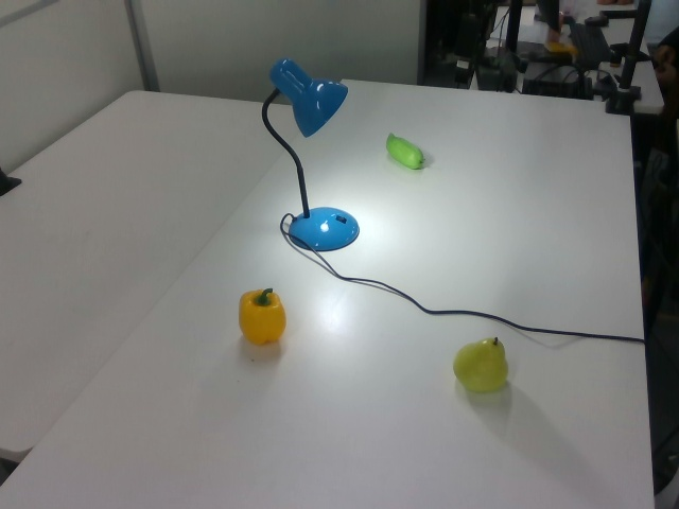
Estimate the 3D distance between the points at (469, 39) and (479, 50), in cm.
12.5
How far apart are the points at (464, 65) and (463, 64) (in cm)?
0.8
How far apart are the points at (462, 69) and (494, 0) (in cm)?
10.3
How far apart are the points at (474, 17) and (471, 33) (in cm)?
2.3
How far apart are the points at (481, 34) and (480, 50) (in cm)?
9.1
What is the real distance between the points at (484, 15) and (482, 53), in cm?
11.0
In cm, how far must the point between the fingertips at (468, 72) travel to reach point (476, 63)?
4.3
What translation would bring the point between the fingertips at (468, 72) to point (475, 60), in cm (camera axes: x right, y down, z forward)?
1.8, -2.7, 2.9
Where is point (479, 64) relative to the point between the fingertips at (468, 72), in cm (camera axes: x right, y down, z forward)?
2.3, -2.2, 3.0
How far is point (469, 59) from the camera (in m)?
0.931
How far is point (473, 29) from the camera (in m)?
0.910
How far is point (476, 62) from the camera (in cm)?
104.7
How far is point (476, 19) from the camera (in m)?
0.905
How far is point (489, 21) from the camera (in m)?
0.944
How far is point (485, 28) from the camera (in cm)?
94.5
